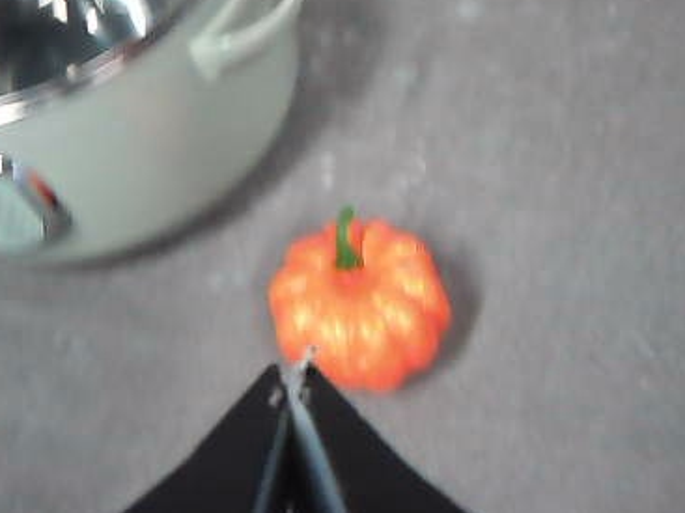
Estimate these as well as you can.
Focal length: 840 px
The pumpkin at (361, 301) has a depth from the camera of 370 mm.
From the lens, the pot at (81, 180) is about 390 mm away.
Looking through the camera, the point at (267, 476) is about 97 mm away.
